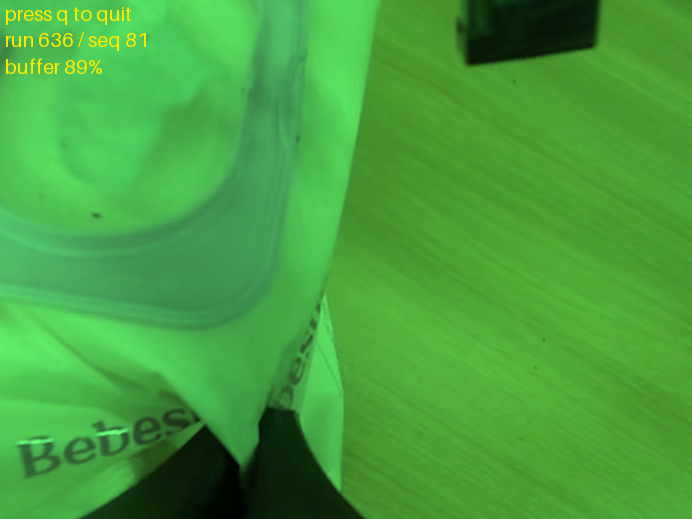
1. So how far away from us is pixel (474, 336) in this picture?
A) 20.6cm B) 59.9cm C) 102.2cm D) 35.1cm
A) 20.6cm
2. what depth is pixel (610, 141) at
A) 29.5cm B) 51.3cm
A) 29.5cm
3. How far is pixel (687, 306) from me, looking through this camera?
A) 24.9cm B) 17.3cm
A) 24.9cm
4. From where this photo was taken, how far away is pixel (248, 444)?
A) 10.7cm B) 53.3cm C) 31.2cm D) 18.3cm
A) 10.7cm
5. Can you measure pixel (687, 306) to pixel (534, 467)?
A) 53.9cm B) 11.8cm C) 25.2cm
B) 11.8cm
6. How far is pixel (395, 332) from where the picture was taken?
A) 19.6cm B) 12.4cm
A) 19.6cm
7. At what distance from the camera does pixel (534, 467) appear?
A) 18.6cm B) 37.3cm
A) 18.6cm
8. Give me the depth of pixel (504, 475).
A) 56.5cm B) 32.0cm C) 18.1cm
C) 18.1cm
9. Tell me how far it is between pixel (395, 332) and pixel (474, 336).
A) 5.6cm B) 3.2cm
B) 3.2cm
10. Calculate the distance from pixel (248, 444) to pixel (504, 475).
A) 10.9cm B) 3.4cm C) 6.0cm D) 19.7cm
A) 10.9cm
